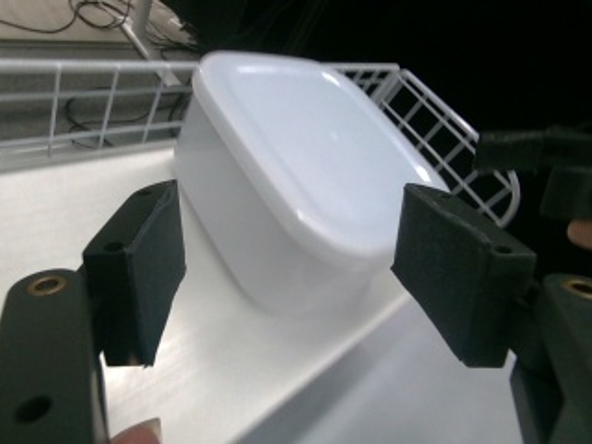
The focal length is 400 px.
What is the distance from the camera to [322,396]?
413 mm

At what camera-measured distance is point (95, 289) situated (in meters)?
0.08

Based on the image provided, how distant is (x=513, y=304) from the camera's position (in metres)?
0.08

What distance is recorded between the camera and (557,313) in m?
0.07

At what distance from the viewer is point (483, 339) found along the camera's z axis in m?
0.09

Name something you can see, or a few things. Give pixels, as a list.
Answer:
- container (298, 167)

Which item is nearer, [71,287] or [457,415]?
[71,287]

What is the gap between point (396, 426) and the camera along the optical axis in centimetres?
43.7

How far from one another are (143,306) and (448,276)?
0.224 ft

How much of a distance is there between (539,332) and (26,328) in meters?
0.09

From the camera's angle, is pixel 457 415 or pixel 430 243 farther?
pixel 457 415

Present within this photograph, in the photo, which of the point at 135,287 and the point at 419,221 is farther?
the point at 419,221

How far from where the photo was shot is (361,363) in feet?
1.53

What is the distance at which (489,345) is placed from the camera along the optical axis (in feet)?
0.29

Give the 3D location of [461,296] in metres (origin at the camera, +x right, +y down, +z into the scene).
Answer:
(0.036, 0.016, 0.089)

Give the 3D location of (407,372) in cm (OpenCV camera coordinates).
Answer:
(13.4, 18.2, 49.5)
